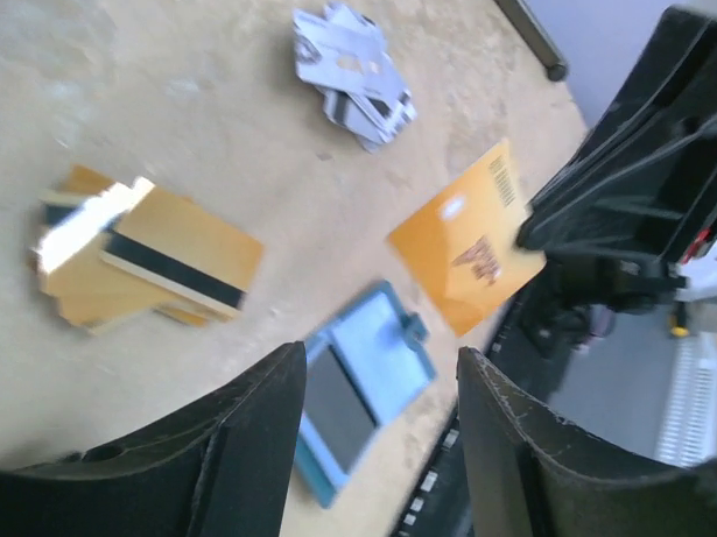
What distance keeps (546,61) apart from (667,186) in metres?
0.52

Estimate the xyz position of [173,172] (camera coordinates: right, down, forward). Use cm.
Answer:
(-12.1, -6.3, 34.1)

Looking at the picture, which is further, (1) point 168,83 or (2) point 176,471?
(1) point 168,83

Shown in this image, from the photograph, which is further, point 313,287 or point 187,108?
point 313,287

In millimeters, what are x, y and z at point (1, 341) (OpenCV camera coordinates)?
(-185, 38, 277)

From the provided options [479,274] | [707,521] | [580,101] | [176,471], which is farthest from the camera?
[580,101]

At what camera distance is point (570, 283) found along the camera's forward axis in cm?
57.3

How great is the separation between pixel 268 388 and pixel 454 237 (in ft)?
0.32

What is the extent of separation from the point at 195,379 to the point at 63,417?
0.240 feet

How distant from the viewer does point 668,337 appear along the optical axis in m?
0.81

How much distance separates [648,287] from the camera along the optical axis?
48.9 cm

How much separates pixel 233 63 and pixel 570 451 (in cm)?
37.3

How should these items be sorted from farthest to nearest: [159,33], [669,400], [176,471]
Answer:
[669,400] → [159,33] → [176,471]

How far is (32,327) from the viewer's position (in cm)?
28.5

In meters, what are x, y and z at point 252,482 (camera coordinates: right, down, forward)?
(-0.019, 0.040, 0.095)

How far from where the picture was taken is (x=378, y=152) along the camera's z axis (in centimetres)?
45.6

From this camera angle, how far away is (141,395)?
12.38 inches

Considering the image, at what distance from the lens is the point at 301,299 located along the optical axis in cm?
39.0

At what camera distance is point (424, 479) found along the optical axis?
446 mm

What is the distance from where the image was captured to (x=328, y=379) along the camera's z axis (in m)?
0.38

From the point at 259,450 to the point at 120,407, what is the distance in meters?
0.24

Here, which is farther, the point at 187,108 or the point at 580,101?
the point at 580,101

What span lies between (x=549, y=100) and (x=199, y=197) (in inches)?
20.35
